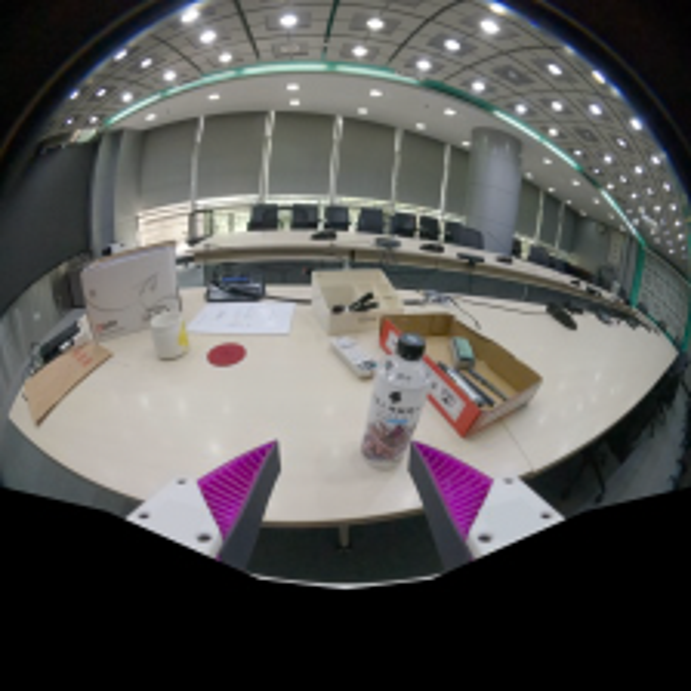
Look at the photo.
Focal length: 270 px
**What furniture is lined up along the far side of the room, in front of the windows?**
A row of dark chairs

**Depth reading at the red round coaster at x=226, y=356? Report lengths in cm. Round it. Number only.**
52

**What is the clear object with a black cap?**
A bottle

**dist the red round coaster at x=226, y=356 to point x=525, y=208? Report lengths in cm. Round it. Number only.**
804

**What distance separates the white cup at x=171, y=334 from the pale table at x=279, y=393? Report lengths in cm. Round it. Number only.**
27

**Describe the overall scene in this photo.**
A wide fisheye view shows a large meeting room with light-colored tables, covered windows and many ceiling lights. Various items, including boxes, a cup and papers, are spread over the nearest table. Two gripper fingers with magenta inner surfaces reach in from the bottom of the view.

